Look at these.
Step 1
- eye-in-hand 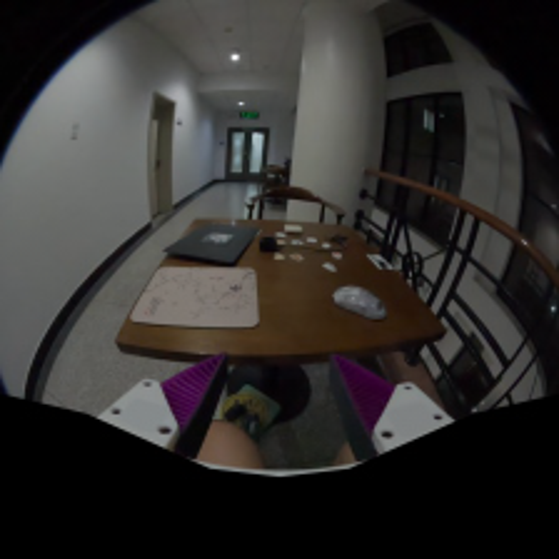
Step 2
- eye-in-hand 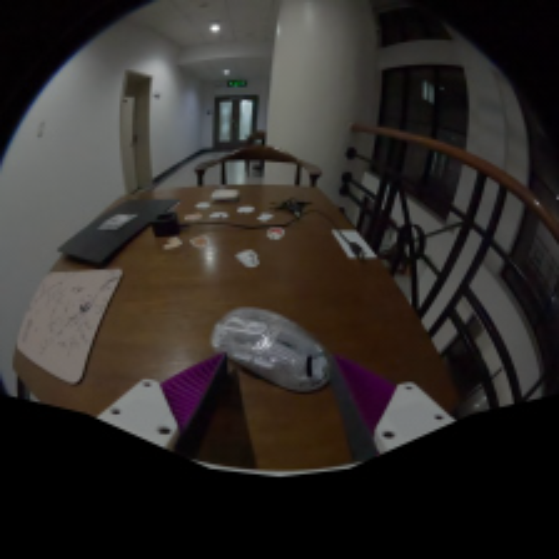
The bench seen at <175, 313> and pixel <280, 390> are 0.154 metres apart.
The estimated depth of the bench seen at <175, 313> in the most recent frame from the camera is 0.246 metres.
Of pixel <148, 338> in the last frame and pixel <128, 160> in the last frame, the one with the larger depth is pixel <128, 160> in the last frame.
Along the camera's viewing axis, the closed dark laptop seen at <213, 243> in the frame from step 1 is 0.659 metres out.
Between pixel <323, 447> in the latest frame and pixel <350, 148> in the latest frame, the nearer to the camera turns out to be pixel <323, 447> in the latest frame.
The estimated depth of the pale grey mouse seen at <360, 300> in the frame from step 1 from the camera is 0.441 metres.
